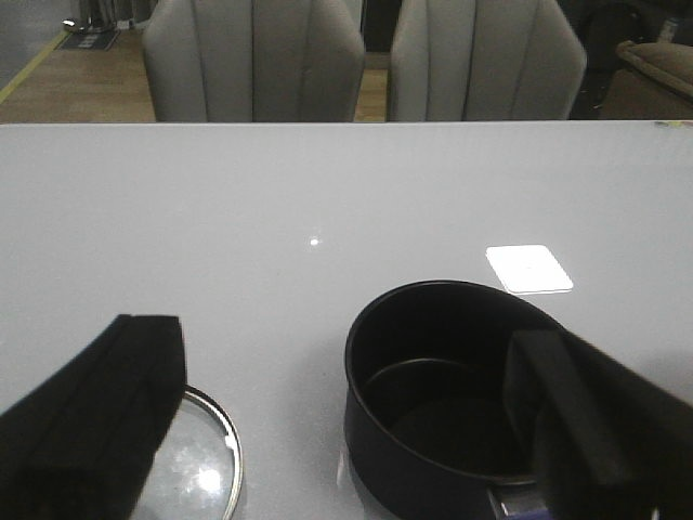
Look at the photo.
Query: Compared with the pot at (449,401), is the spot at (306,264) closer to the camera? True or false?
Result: false
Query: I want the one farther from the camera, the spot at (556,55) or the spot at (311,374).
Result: the spot at (556,55)
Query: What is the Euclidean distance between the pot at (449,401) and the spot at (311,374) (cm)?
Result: roughly 11.6 centimetres
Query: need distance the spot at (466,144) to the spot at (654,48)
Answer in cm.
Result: roughly 115.8 centimetres
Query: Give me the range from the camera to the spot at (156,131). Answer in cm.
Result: roughly 79.3 centimetres
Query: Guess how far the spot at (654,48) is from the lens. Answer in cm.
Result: roughly 162.1 centimetres
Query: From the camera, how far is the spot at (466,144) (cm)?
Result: roughly 84.0 centimetres
